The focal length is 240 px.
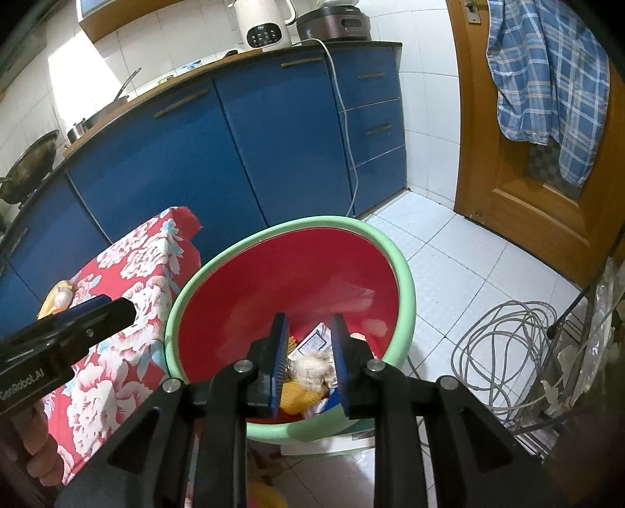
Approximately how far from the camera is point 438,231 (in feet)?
3.097

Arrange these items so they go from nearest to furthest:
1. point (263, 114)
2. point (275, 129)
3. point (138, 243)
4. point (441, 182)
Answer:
point (138, 243)
point (263, 114)
point (275, 129)
point (441, 182)

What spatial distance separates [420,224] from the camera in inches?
39.13

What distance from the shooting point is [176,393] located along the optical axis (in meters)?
0.061

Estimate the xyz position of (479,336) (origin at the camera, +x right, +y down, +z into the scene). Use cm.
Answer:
(52.9, 24.3, 59.0)

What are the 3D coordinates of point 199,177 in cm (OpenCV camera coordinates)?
(-31.4, -22.6, 59.4)

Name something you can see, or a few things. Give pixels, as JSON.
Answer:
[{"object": "wok", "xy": [27, 167]}, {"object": "grey cable coil", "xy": [504, 344]}]

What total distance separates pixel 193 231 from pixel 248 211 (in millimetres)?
301

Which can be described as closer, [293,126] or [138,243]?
[138,243]

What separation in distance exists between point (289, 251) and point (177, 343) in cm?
18.1

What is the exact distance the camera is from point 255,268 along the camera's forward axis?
318 millimetres

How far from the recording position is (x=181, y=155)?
532 millimetres

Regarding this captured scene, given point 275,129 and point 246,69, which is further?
point 275,129

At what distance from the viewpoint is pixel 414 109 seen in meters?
0.842

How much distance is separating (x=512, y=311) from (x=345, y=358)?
2.827 feet

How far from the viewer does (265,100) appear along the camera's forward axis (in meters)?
0.579

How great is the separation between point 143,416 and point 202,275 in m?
0.240

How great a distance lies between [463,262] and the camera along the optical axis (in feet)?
2.622
